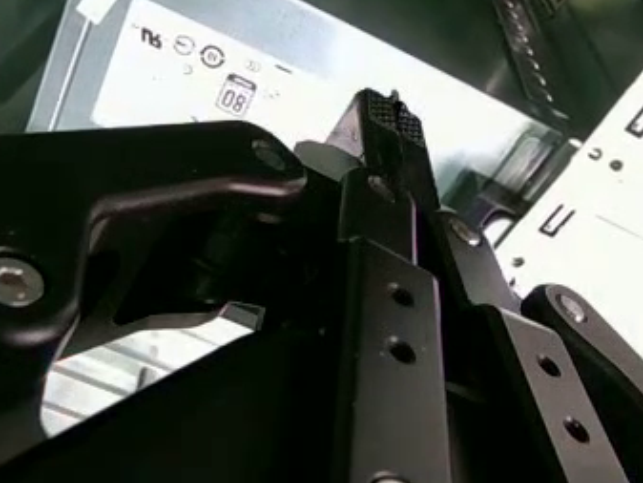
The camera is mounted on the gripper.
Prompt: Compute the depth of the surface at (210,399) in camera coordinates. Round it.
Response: Estimated at 0.08 metres.

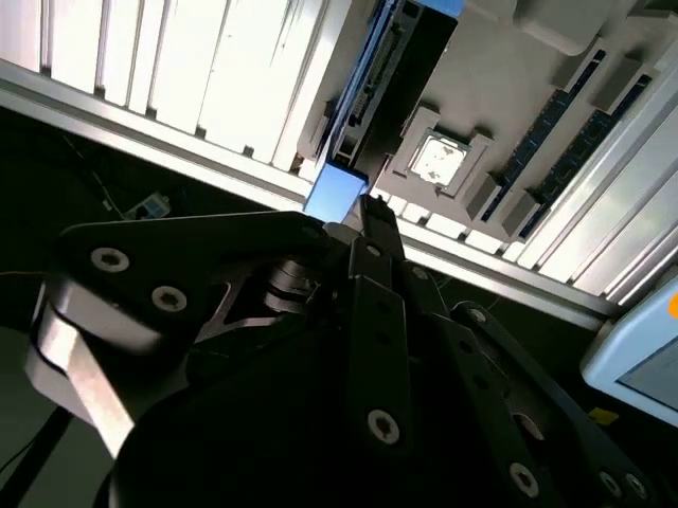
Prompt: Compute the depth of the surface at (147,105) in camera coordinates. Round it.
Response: Estimated at 0.32 metres.

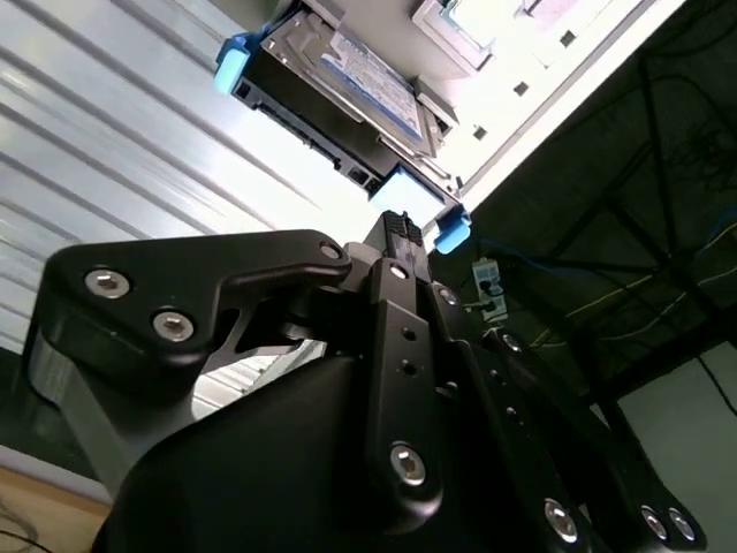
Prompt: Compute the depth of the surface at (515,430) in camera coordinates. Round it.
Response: Estimated at 0.08 metres.

